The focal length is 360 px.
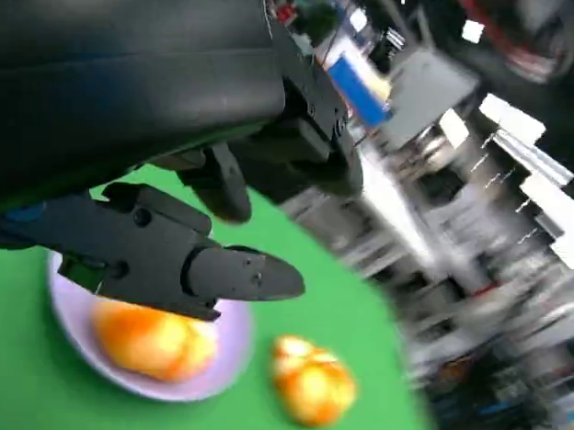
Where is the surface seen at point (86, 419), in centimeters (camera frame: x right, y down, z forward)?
(-12.8, 13.2, 23.2)

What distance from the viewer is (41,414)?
21.5cm

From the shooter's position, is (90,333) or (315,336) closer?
(90,333)

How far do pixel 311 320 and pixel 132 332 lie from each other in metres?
0.319

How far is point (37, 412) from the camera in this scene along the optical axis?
0.214 m

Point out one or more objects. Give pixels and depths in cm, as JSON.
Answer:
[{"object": "plate", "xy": [72, 297], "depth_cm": 26.1}]

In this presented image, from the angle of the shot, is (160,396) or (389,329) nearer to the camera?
(160,396)

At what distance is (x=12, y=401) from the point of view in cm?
20.9

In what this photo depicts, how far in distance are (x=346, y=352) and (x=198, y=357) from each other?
0.334 m

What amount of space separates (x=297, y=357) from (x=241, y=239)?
0.604 feet

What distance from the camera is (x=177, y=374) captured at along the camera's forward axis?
0.277 m

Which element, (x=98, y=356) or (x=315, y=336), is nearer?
(x=98, y=356)

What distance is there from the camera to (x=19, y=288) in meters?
0.248

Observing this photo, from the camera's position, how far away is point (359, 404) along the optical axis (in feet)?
1.627

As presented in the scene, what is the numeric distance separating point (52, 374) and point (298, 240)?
18.88 inches

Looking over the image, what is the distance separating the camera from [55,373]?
0.234 meters

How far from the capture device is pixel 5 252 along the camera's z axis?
256 millimetres

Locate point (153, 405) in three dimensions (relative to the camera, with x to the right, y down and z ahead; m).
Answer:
(-0.101, 0.145, 0.272)
